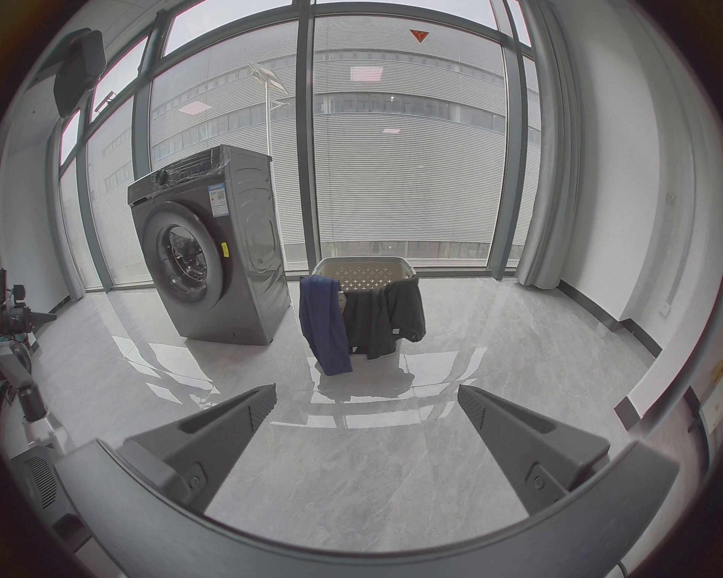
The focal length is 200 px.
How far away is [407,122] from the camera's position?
3.412 feet

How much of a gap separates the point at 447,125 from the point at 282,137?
111.4 cm

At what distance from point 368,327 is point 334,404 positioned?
0.298 metres

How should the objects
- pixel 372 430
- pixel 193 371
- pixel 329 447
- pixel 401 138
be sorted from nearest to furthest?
pixel 329 447, pixel 372 430, pixel 193 371, pixel 401 138

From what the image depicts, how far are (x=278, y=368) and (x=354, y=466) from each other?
1.581ft

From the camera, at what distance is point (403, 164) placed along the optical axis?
1181 mm

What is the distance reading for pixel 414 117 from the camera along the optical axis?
3.347 ft

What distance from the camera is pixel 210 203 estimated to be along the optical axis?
52.8cm

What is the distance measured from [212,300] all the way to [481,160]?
1.853m

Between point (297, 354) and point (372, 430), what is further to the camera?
point (297, 354)

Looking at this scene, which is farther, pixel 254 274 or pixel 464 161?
pixel 464 161

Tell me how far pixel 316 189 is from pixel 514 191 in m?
1.433

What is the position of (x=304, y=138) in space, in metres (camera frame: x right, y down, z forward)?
(-0.336, -0.876, 0.944)

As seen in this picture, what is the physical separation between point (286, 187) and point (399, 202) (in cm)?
78.7

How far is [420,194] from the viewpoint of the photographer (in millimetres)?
1283

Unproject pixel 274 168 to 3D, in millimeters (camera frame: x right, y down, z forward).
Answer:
(-586, -810, 1122)

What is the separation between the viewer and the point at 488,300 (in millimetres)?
1182

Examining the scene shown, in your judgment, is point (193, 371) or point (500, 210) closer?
point (193, 371)

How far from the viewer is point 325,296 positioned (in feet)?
2.071

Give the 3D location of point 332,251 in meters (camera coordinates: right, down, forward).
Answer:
(-0.226, -0.279, 1.464)

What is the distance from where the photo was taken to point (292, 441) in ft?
1.602

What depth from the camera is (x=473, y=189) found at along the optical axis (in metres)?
1.258

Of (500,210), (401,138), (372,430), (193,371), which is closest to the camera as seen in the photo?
(372,430)
